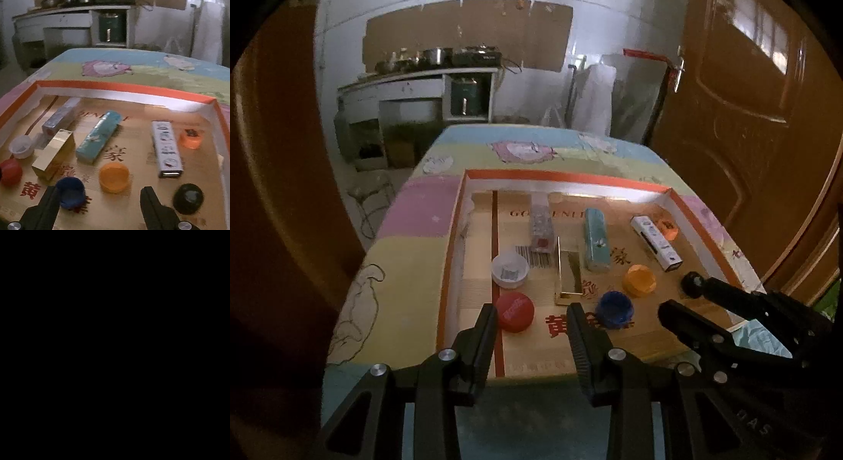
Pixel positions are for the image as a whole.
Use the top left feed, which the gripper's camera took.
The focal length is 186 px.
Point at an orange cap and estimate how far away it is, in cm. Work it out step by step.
Position in the image: (114, 177)
Opposite edges: (114, 161), (114, 193)
Apparent size = 193 − 161 = 32 px
Actual size ≈ 3.2 cm
Distance = focal length × actual size ÷ apparent size = 186 × 3.2 ÷ 32 = 18.6 cm
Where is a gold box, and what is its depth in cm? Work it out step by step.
Position in the image: (54, 157)
Opposite edges: (38, 177), (71, 131)
Apparent size = √((71 − 38)² + (177 − 131)²) = 57 px
Actual size ≈ 6.4 cm
Distance = focal length × actual size ÷ apparent size = 186 × 6.4 ÷ 57 = 20.9 cm
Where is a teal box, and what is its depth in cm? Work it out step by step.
Position in the image: (99, 135)
Opposite edges: (91, 131), (107, 143)
Apparent size = √((107 − 91)² + (143 − 131)²) = 20 px
Actual size ≈ 2.4 cm
Distance = focal length × actual size ÷ apparent size = 186 × 2.4 ÷ 20 = 22.3 cm
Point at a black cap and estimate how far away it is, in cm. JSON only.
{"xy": [189, 198], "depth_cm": 15.1}
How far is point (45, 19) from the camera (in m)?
1.423
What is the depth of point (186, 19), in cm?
144.8
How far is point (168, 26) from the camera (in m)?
1.562
